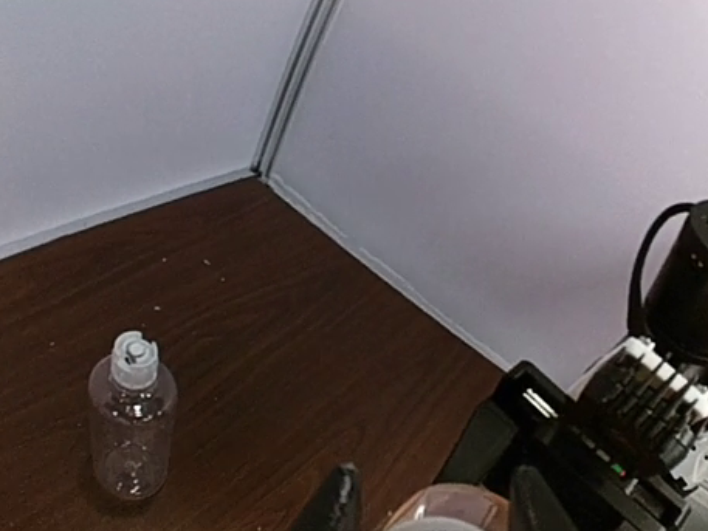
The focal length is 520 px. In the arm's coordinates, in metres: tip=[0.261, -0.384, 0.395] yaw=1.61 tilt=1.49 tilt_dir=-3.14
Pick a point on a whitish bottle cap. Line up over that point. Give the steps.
Whitish bottle cap: pixel (134, 353)
Spot straight below the gripper: below the image
Error right in the image: about -0.120 m
Error up in the image: about 0.158 m
Image right, in the arm's axes = (cos(yaw), sin(yaw)) = (cos(1.61), sin(1.61)) = (-0.039, 0.999)
Image up, in the arm's axes = (-sin(yaw), cos(yaw)) = (-0.999, -0.039)
Move = error right * image right + error up * image up = -0.120 * (-0.039, 0.999) + 0.158 * (-0.999, -0.039) = (-0.153, -0.126) m
New position = tip + move = (0.261, -0.384) + (-0.153, -0.126) = (0.108, -0.510) m
Distance to move = sqrt((-0.153)^2 + (-0.126)^2) = 0.198 m
Lined up before the move (within 0.02 m)? 0.198 >= 0.02, so no
